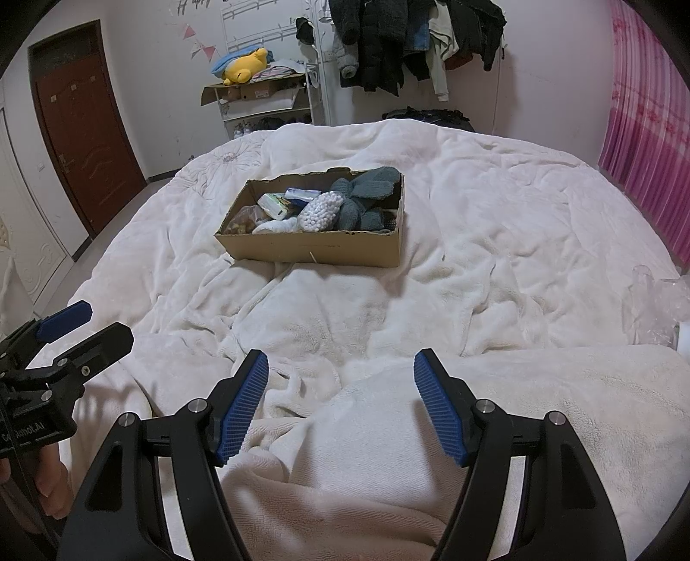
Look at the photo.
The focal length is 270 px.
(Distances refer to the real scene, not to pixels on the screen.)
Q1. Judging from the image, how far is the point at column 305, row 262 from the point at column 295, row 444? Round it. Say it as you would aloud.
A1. Twenty-four centimetres

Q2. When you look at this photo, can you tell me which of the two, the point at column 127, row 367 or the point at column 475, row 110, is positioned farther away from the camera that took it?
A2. The point at column 475, row 110

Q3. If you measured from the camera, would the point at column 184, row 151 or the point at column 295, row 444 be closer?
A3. The point at column 295, row 444

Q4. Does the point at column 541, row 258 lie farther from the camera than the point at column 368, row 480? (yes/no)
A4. Yes

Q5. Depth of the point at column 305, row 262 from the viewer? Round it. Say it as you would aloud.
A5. Thirty-six centimetres

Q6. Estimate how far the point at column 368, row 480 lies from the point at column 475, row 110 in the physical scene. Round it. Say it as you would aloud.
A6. Two hundred twenty-nine centimetres

